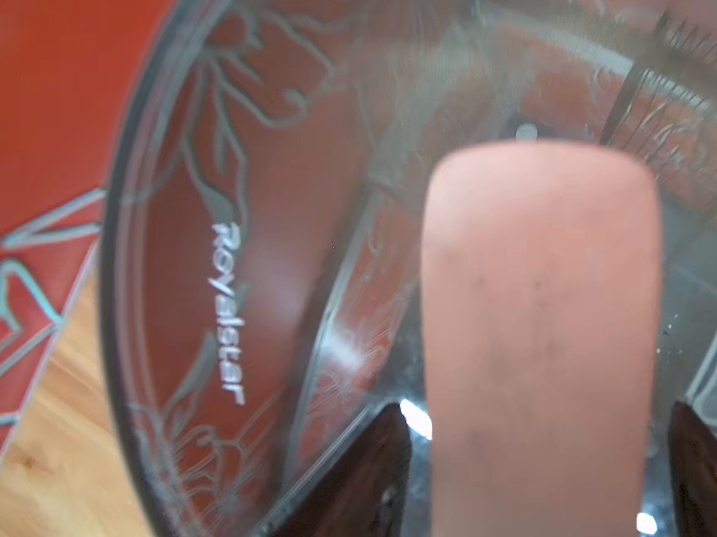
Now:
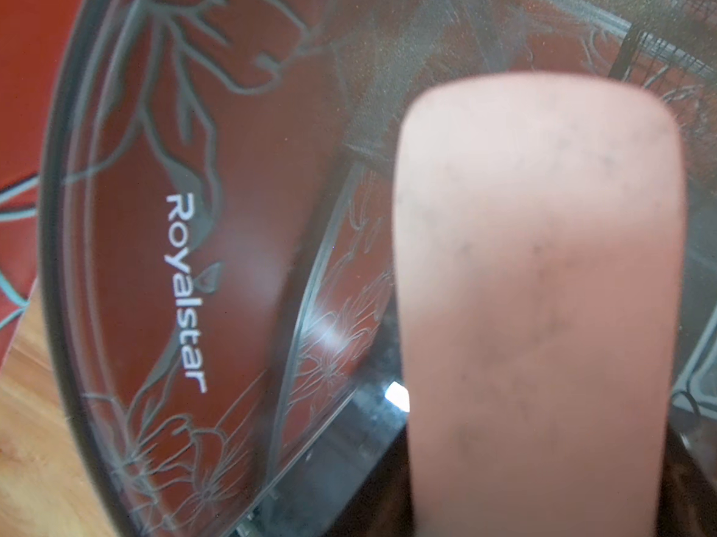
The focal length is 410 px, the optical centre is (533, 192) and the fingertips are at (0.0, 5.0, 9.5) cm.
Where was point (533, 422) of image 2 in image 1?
[534, 428]
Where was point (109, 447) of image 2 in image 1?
[147, 455]
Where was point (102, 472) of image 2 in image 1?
[141, 478]
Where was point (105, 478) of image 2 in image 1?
[144, 484]
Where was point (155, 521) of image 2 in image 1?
[183, 526]
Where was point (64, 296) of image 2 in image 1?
[117, 315]
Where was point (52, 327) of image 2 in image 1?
[105, 344]
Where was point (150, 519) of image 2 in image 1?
[179, 524]
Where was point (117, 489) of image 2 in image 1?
[153, 494]
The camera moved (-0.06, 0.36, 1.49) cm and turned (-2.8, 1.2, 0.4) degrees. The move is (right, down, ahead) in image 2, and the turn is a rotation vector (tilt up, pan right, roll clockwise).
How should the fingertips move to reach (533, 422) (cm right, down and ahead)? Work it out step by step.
Match in image 1: (534, 428)
Lens distortion: small, but non-square pixels can throw off triangulation
Depth by eye: about 7.2 cm
Right of the camera: about 0.0 cm
Down from the camera: about 3.8 cm
From the fingertips = (right, down, depth) - fingertips = (0.0, 3.8, 7.2) - (0.0, 5.0, 9.5) = (0.0, -1.2, -2.3) cm
Would closing now pinch that exact spot? no
